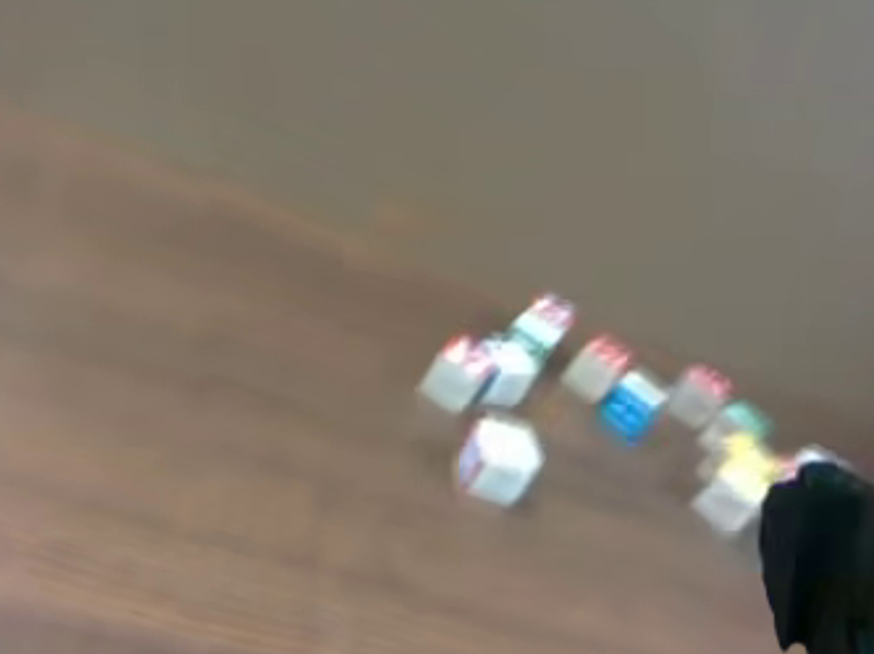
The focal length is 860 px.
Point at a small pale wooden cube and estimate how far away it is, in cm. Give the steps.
Location: (499, 458)
Edge pixels: (483, 500), (517, 421)
Size in pixels = √((517 - 483)² + (500 - 421)²) = 86 px
Physical size ≈ 4.6 cm
Distance from the camera = focal length · physical size / size in pixels = 860 · 4.6 / 86 = 46.0 cm
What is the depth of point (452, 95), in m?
0.624
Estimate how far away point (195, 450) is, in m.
0.400
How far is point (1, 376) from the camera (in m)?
0.389
